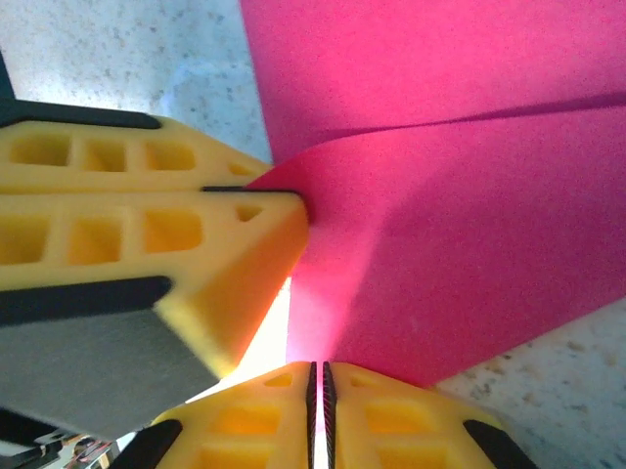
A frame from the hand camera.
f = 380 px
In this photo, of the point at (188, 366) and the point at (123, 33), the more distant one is the point at (123, 33).
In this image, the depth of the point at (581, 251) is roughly two inches.
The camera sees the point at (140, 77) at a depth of six inches.
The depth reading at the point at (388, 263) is three inches.
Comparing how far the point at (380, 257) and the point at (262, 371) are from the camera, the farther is the point at (262, 371).
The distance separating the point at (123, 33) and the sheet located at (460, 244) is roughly six inches.
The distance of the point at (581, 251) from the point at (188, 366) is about three inches.
